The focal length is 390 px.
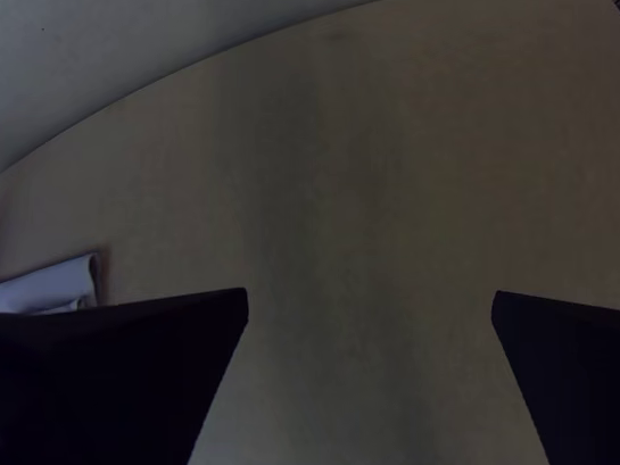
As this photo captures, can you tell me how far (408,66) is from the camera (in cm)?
32.7

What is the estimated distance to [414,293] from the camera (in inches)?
10.90

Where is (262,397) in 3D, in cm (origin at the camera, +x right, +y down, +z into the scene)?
(-4.1, 13.2, 29.3)

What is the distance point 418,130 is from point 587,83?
16.8 cm

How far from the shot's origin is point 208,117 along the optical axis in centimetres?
38.7

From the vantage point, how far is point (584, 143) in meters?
0.257

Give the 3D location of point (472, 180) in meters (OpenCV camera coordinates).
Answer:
(0.125, -0.040, 0.283)

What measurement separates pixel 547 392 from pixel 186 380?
0.261ft

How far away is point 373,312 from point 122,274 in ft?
0.844

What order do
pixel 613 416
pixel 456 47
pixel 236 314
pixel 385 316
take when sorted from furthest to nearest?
pixel 456 47 → pixel 385 316 → pixel 236 314 → pixel 613 416

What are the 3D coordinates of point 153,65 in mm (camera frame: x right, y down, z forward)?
(-207, -205, 437)

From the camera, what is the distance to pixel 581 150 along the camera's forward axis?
0.841 ft

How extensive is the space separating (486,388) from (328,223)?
176 millimetres

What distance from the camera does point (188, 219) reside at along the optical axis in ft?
1.178

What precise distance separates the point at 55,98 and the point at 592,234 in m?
0.654

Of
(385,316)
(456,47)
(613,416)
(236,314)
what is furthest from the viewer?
(456,47)

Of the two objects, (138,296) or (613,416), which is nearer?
(613,416)

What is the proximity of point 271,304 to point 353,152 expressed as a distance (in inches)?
5.58

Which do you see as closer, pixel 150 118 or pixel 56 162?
pixel 150 118

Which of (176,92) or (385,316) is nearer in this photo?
(385,316)

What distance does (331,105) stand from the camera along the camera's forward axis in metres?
0.342

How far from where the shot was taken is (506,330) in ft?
0.302

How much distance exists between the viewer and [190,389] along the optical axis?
81mm
